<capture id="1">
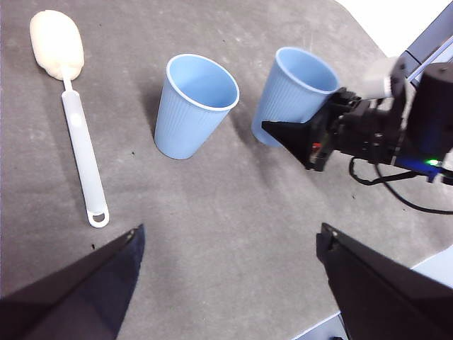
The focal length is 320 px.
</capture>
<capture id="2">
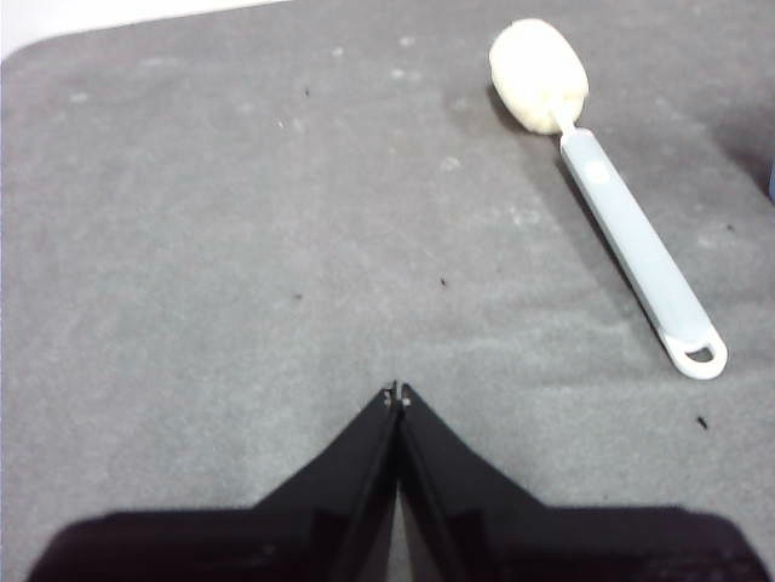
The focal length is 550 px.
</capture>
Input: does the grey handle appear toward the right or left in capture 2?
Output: right
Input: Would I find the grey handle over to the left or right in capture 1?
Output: left
